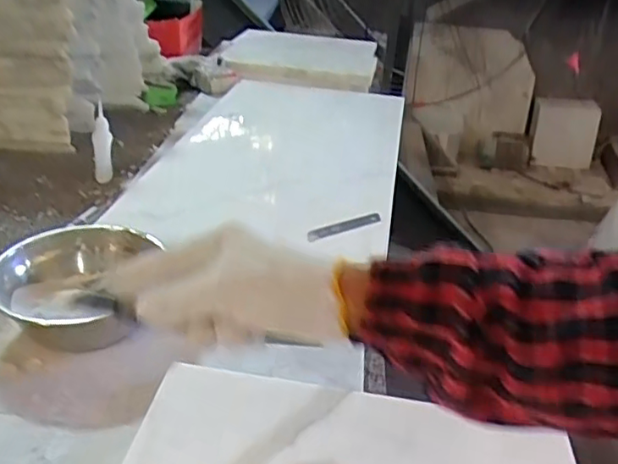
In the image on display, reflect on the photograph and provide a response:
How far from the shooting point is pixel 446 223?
2.441 metres

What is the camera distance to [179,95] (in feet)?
3.840

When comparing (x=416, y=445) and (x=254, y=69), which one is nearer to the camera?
(x=416, y=445)

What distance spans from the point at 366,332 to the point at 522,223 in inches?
83.22

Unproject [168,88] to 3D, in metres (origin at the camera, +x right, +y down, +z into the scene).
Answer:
(-0.253, -0.260, 1.123)

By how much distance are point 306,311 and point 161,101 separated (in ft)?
2.801

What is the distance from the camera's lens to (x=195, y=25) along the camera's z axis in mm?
1503

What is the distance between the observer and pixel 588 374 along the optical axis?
0.326 metres

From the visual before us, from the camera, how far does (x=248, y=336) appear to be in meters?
0.380

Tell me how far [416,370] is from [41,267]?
0.351m

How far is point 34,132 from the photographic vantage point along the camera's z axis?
90.3 centimetres

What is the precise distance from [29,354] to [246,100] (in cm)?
83.1

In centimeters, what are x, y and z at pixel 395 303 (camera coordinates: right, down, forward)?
(4.9, 4.1, 35.2)

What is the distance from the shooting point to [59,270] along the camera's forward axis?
554 millimetres

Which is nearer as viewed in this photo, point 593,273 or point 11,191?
point 593,273

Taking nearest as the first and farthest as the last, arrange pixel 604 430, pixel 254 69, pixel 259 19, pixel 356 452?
pixel 604 430, pixel 356 452, pixel 254 69, pixel 259 19

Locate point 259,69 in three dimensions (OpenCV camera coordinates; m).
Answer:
(-0.098, -0.324, 1.234)

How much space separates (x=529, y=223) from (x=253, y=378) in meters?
2.077

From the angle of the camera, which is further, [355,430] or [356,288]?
[355,430]

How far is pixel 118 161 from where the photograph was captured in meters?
0.888

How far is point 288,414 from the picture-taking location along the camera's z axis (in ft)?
1.481

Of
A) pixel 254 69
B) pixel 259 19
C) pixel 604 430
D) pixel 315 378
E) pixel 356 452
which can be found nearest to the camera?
pixel 604 430

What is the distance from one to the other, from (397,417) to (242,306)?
0.535 feet
